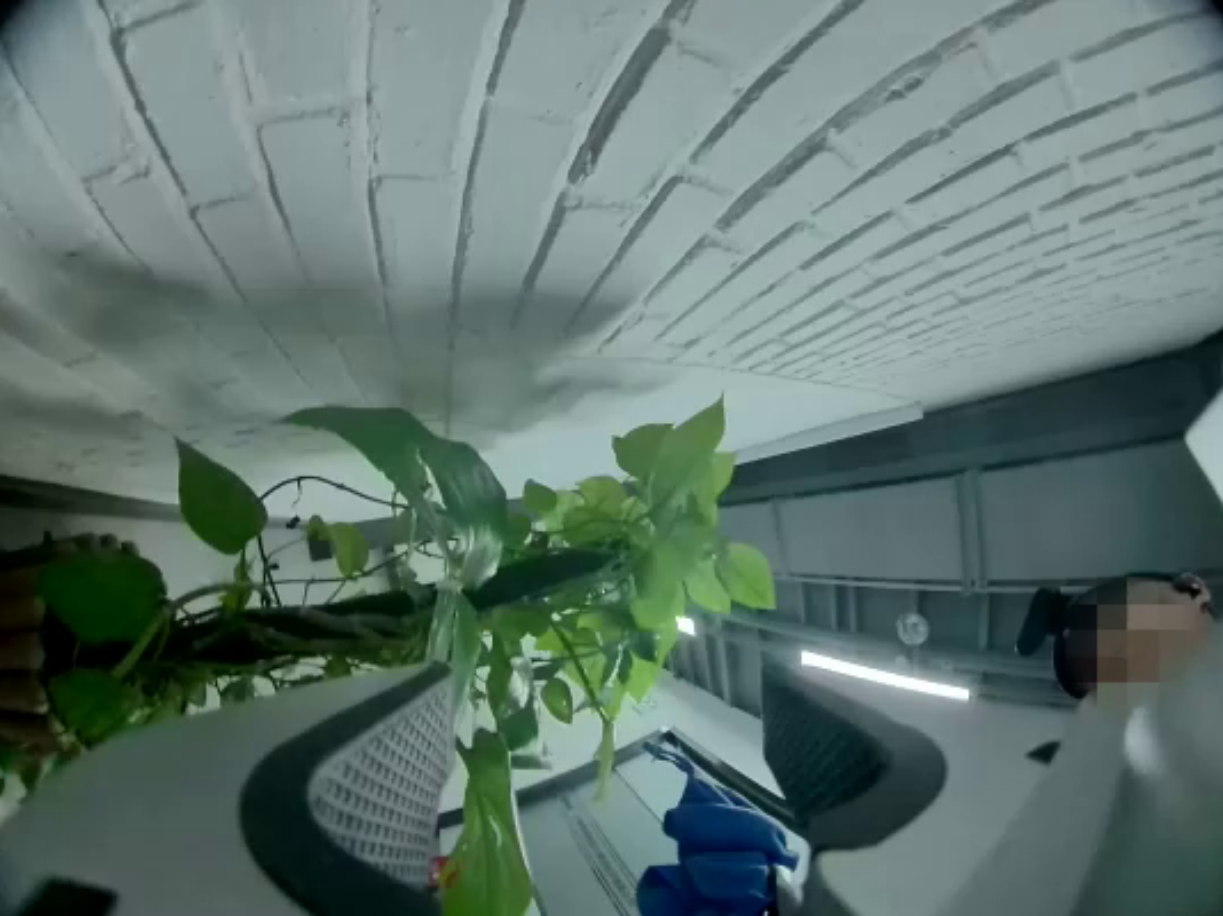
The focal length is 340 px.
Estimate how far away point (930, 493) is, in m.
1.441
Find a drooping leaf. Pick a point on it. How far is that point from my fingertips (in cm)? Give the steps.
Where the fingertips would meet: at (640, 658), depth ≈ 11.0 cm
Drooping leaf: at (745, 575), depth ≈ 71.9 cm
Forward = object depth − fingertip depth = 71.9 − 11.0 = 60.9 cm
Right of the fingertips ≈ 27.4 cm
Down from the fingertips ≈ 11.4 cm
Straight-line distance = √(forward² + right² + down²) = √(60.9² + 27.4² + 11.4²) = 67.7 cm
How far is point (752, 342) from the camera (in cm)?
51.0
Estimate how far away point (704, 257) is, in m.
0.295
